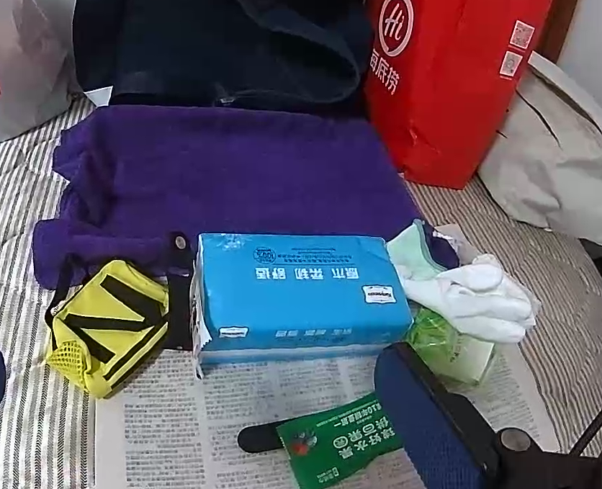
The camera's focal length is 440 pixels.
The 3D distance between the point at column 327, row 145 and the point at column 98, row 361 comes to 35.9 centimetres.
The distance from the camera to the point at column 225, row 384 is 31.2 centimetres.
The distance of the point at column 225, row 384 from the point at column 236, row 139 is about 29.3 centimetres.
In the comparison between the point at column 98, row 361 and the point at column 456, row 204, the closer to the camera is the point at column 98, row 361.
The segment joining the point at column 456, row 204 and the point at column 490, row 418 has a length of 27.6 centimetres.
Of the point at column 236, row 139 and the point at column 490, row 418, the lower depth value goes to the point at column 490, row 418.
